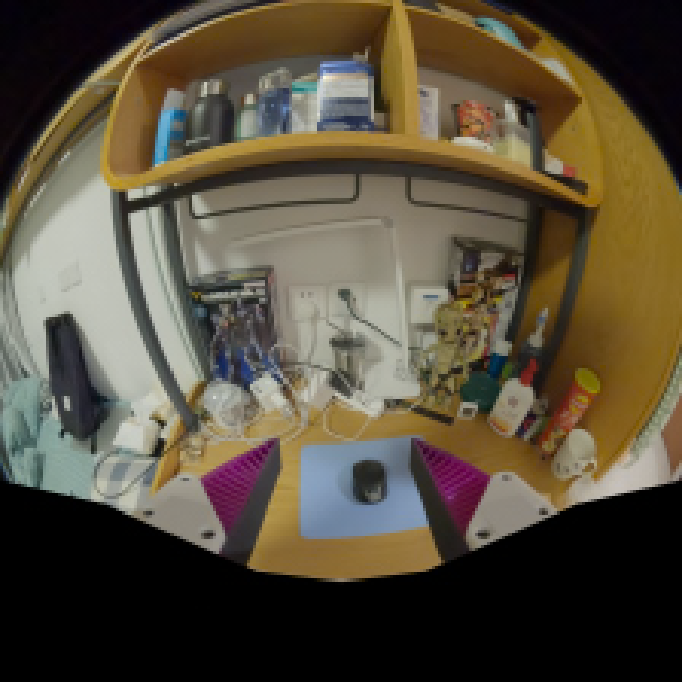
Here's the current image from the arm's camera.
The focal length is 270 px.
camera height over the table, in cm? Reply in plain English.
It's 48 cm up.
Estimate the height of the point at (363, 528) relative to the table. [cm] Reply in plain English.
Its height is 0 cm.
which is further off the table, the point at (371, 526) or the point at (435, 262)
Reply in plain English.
The point at (435, 262) is higher.
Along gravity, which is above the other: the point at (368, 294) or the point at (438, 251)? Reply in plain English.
It's the point at (438, 251).
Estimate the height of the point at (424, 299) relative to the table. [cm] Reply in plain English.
Its height is 23 cm.
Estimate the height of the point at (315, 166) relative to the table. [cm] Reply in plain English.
Its height is 52 cm.
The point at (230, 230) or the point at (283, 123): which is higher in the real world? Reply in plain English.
It's the point at (283, 123).
